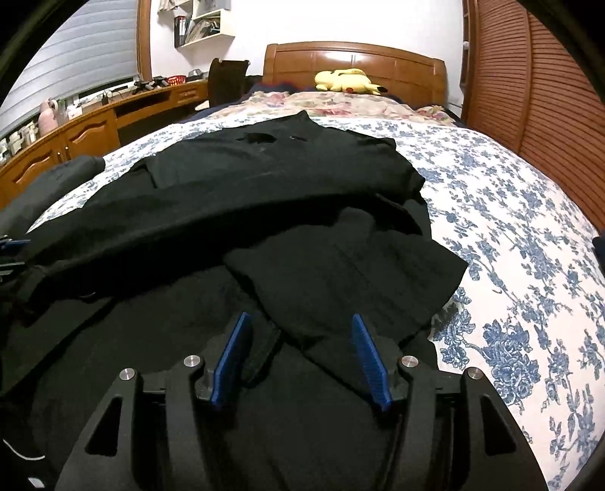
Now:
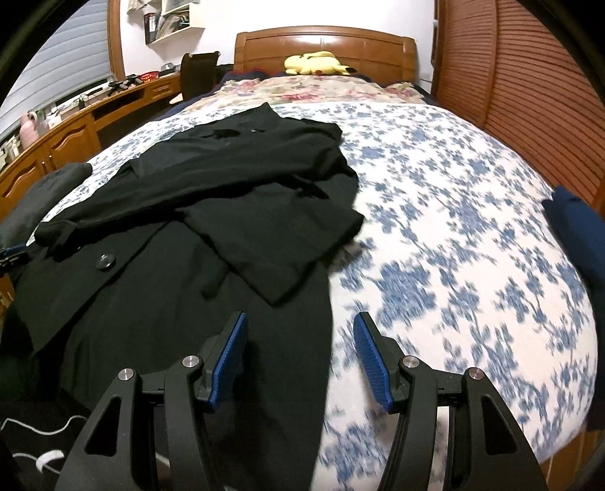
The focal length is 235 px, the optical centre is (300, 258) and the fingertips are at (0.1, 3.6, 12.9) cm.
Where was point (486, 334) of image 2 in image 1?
[578, 399]
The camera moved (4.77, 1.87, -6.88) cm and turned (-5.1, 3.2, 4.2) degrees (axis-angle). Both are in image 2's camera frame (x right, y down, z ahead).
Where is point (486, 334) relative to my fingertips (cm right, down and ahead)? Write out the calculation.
Match in image 1: (578, 399)
Lens distortion: too large to triangulate
Depth by eye ≈ 13.6 cm
Right of the camera ≈ 14.8 cm
Down from the camera ≈ 6.1 cm
Offset = (right, down, depth) − fingertips = (14.8, 6.1, 13.6) − (0.1, 3.6, 12.9) = (14.7, 2.5, 0.7) cm
Between the fingers? no
